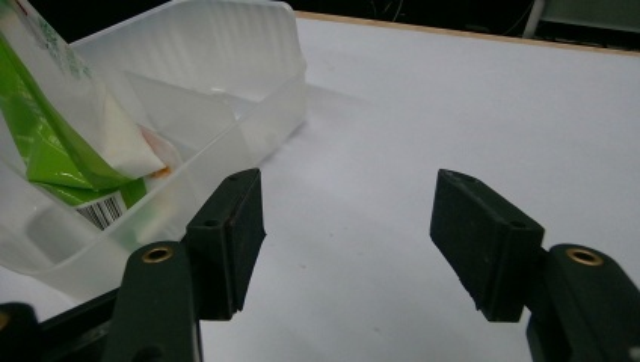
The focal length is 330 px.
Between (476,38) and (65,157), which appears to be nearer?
(65,157)

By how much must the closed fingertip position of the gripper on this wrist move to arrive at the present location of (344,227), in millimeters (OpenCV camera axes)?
(7, 23, 98)

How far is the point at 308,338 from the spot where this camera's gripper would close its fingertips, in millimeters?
92

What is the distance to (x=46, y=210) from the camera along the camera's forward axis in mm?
249

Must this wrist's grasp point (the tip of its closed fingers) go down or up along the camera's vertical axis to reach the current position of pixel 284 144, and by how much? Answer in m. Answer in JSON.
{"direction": "up", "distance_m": 0.037}

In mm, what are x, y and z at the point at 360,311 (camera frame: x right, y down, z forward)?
(21, 69, 172)

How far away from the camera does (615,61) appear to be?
1.006 feet

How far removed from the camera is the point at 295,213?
0.222 metres

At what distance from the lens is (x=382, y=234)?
20.4cm

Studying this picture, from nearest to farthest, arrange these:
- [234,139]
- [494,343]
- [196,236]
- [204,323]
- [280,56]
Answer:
1. [196,236]
2. [494,343]
3. [204,323]
4. [234,139]
5. [280,56]

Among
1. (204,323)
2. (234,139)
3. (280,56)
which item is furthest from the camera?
(280,56)

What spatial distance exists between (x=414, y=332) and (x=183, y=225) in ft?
0.483

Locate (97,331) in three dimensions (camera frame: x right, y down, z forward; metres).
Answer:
(-0.041, 0.028, 0.060)

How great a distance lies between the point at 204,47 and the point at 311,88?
0.360ft

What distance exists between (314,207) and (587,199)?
173 mm

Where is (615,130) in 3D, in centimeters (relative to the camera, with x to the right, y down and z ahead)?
(22.1, -3.8, 24.4)

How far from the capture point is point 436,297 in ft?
0.568

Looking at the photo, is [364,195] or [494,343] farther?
[364,195]

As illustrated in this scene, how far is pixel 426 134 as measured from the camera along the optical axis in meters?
0.263

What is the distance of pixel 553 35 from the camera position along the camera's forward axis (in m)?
1.345

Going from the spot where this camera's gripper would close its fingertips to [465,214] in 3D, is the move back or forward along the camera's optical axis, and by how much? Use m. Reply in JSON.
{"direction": "back", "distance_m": 0.028}

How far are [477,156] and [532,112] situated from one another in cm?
7.5

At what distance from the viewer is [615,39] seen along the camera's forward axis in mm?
1249

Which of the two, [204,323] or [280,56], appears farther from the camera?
[280,56]

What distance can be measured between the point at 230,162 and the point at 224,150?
1.2cm

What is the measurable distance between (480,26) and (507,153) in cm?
171.0

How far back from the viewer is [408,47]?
1.223 feet
